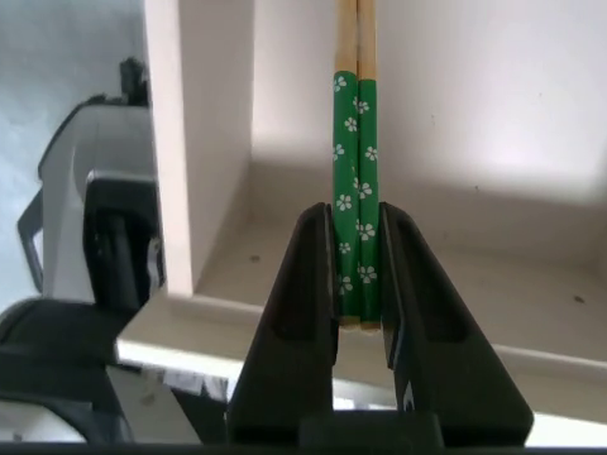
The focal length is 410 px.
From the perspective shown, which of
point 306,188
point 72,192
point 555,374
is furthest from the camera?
point 72,192

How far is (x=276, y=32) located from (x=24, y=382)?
32.6cm

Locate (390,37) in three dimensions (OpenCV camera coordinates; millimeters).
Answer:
(67, -146, 312)

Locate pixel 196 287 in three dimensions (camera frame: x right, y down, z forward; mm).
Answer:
(-73, 41, 289)

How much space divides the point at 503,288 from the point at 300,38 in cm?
25.6

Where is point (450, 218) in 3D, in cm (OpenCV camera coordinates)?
(13.2, -0.8, 36.3)

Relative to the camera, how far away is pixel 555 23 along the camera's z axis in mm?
285

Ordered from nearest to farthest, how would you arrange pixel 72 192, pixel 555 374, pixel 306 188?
pixel 555 374
pixel 306 188
pixel 72 192

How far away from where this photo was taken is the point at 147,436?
28.0cm

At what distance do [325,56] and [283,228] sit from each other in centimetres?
14.9

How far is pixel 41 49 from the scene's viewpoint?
2.432ft

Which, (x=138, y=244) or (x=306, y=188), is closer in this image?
(x=306, y=188)

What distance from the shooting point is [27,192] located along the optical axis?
89.2 centimetres

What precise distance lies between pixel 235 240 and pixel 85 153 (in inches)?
13.75

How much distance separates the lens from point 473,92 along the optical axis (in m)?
0.32

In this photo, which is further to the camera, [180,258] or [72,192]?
[72,192]

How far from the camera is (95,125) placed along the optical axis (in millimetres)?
559

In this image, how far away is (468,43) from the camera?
11.90 inches

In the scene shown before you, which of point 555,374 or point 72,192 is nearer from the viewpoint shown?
point 555,374

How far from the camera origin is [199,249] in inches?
11.33

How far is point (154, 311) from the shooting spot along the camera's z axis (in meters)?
0.28

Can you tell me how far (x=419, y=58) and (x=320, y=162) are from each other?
115 mm

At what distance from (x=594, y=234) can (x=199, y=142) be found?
1.090ft
